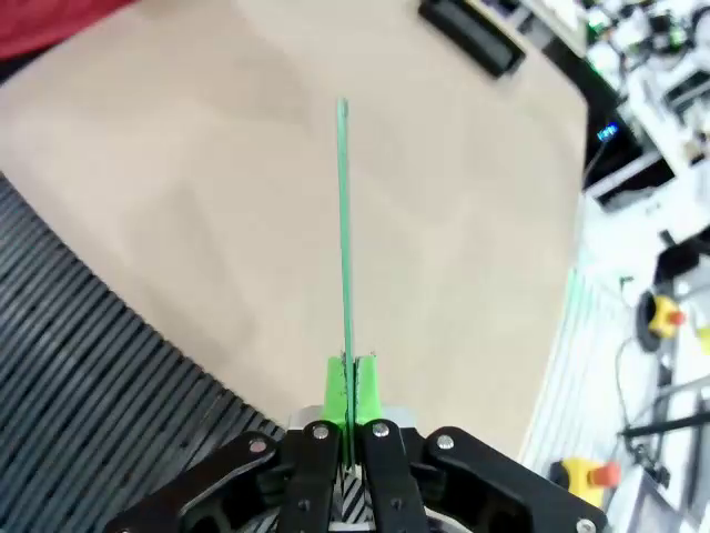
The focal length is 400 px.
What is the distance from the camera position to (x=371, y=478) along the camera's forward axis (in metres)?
0.086

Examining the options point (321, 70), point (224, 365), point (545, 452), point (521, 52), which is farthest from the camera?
point (521, 52)

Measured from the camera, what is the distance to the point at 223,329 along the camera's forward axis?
263mm

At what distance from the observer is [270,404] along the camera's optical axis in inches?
10.14

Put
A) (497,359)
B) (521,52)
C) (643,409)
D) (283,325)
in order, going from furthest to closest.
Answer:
(643,409), (521,52), (497,359), (283,325)

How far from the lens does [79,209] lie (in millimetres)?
243

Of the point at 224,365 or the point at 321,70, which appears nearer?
the point at 224,365

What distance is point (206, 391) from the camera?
227 mm

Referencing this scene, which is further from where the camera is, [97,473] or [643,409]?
[643,409]

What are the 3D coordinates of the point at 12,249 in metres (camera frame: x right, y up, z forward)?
(-0.223, 0.015, 0.194)

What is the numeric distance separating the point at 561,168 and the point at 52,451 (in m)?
0.672

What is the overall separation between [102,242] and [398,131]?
0.307 m

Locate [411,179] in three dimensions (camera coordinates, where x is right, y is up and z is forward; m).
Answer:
(0.056, 0.092, 0.389)

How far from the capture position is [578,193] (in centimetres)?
54.2

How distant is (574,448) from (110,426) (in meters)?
0.665

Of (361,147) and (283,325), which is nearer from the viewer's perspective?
(283,325)

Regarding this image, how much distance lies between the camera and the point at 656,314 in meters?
0.757

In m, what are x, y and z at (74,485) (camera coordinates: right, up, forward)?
(-0.160, -0.122, 0.166)

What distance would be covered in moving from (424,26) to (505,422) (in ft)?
1.813

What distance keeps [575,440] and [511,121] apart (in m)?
0.525

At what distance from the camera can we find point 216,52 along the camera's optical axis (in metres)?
0.347

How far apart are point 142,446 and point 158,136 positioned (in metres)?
0.236

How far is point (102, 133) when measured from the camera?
0.270 metres
